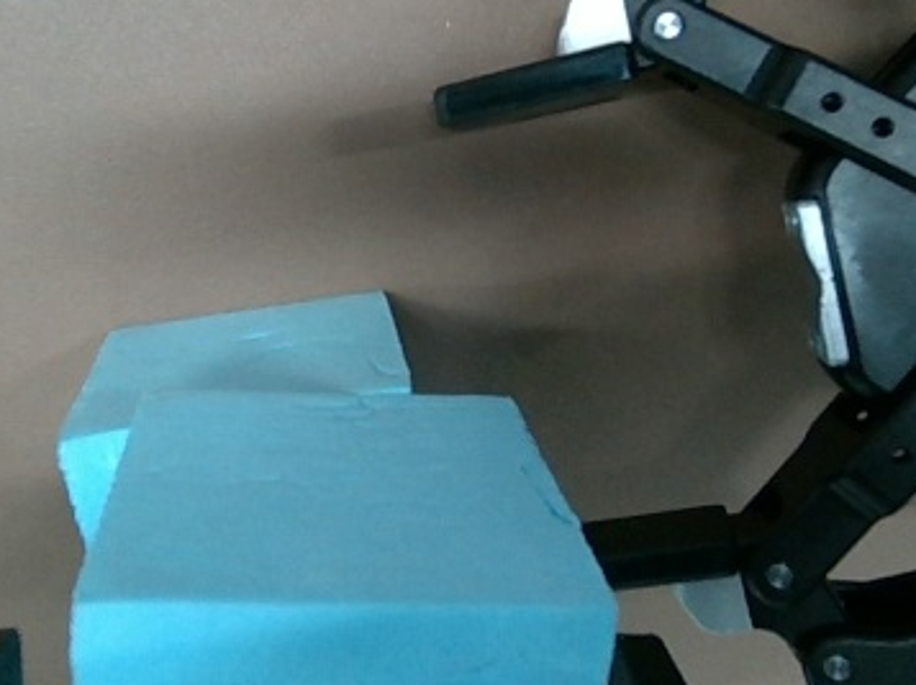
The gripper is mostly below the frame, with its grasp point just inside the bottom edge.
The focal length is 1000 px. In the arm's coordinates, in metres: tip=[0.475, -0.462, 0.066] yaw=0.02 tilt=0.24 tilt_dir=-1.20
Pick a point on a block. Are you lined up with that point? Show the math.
Block: at (342, 604)
Going straight down, the gripper lands at: (310, 442)
Gap right in the image ≈ 0.003 m
Gap up in the image ≈ 0.042 m (measured parallel to the ground, though from here the point appears below the landing spot)
Image right, in the arm's axes = (cos(yaw), sin(yaw)) = (cos(0.02), sin(0.02)) = (1.000, 0.020)
Image up, in the arm's axes = (-sin(yaw), cos(yaw)) = (-0.020, 1.000)
Move = gap right × image right + gap up × image up = 0.003 × (1.000, 0.020) + 0.042 × (-0.020, 1.000) = (0.002, 0.042) m
Target = tip + move = (0.475, -0.462) + (0.002, 0.042) = (0.477, -0.420) m
Distance to move = √(0.002² + 0.042²) = 0.042 m
Lined up (within 0.02 m)? 0.042 ≥ 0.02, so no
